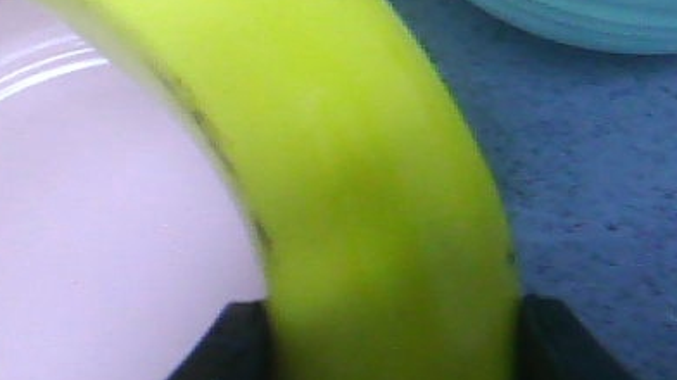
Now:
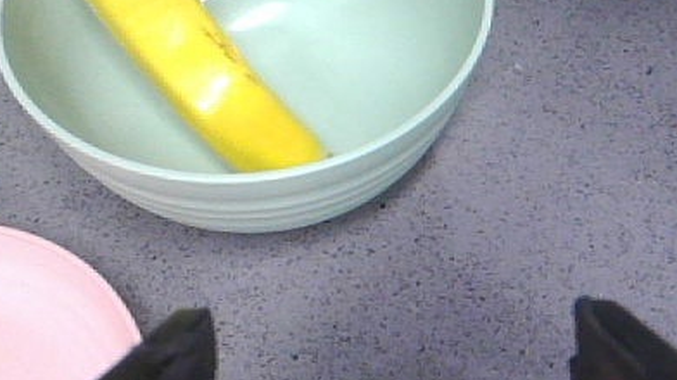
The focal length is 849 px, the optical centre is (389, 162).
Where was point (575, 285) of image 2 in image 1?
out of view
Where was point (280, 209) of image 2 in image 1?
[674, 33]
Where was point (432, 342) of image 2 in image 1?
out of view
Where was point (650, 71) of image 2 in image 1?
out of view
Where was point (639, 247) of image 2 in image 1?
out of view
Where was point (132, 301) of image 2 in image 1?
hidden
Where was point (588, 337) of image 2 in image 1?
on the gripper
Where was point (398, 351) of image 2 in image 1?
out of view
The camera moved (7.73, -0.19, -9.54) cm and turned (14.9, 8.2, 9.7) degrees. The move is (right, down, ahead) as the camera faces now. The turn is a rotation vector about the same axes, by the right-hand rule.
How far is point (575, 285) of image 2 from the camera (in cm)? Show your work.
Same point in image 1: out of view, so can't triangulate
Depth ≈ 37.3 cm
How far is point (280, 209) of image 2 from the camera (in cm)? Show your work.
Same point in image 1: (674, 33)
Lens distortion: small
Corrected for the turn = (674, 33) rotated by (-14.9, -8.2, -9.7) degrees = (536, 221)
Parallax in x = 536 - 280 = 256 px
Pixels from centre = 536 - 389 = 147 px
Depth = (focal length × move right - pixels from centre × move ahead) / parallax = (849 × 7.73 - 147 × (-9.54)) / 256 = (6562.77 - (-1402.38)) / 256 = 7965.15 / 256 = 31.1 cm
